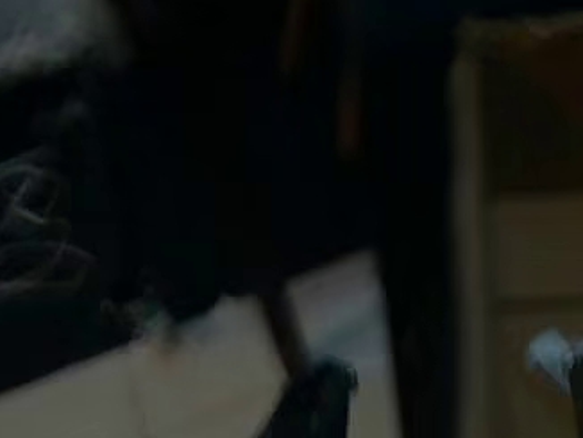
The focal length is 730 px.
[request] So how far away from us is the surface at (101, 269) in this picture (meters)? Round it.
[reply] 1.21 m
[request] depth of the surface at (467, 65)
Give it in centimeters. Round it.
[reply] 50 cm
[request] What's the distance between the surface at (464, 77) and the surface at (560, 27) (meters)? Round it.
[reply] 0.09 m
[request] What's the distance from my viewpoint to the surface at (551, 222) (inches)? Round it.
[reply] 23 in
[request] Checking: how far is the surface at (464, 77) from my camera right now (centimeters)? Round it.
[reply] 49 cm
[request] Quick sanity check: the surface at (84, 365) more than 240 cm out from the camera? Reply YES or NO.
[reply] NO
